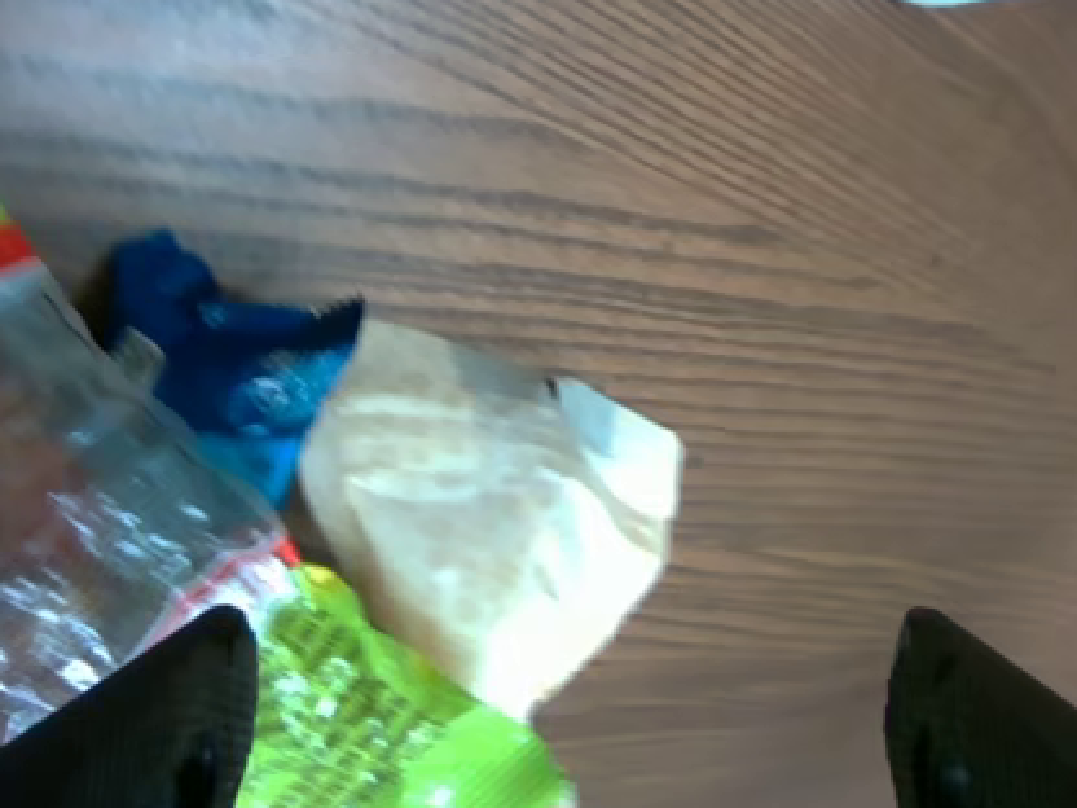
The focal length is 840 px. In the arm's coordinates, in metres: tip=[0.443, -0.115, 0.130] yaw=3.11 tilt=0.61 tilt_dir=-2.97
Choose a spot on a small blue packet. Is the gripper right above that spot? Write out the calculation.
Small blue packet: at (239, 363)
Going straight down, the gripper lands at: (289, 393)
Offset right in the picture ≈ -0.008 m
Offset up in the picture ≈ 0.007 m
Picture right, in the arm's axes = (cos(yaw), sin(yaw)) = (cos(3.11), sin(3.11)) = (-1.000, 0.032)
Picture up, in the arm's axes = (-sin(yaw), cos(yaw)) = (-0.032, -1.000)
Move = offset right * picture right + offset up * picture up = -0.008 * (-1.000, 0.032) + 0.007 * (-0.032, -1.000) = (0.008, -0.007) m
New position = tip + move = (0.443, -0.115) + (0.008, -0.007) = (0.451, -0.122) m
Distance to move = sqrt(0.008^2 + (-0.007)^2) = 0.011 m
Lined up (within 0.02 m)? 0.011 < 0.02, so yes
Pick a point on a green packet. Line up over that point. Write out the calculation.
Green packet: at (384, 747)
Going straight down, the gripper lands at: (289, 393)
Offset right in the picture ≈ 0.002 m
Offset up in the picture ≈ -0.068 m
Picture right, in the arm's axes = (cos(yaw), sin(yaw)) = (cos(3.11), sin(3.11)) = (-1.000, 0.032)
Picture up, in the arm's axes = (-sin(yaw), cos(yaw)) = (-0.032, -1.000)
Move = offset right * picture right + offset up * picture up = 0.002 * (-1.000, 0.032) + (-0.068) * (-0.032, -1.000) = (0.000, 0.068) m
New position = tip + move = (0.443, -0.115) + (0.000, 0.068) = (0.443, -0.047) m
Distance to move = sqrt(0.000^2 + 0.068^2) = 0.068 m
Already lined up (within 0.02 m)? 0.068 >= 0.02, so no
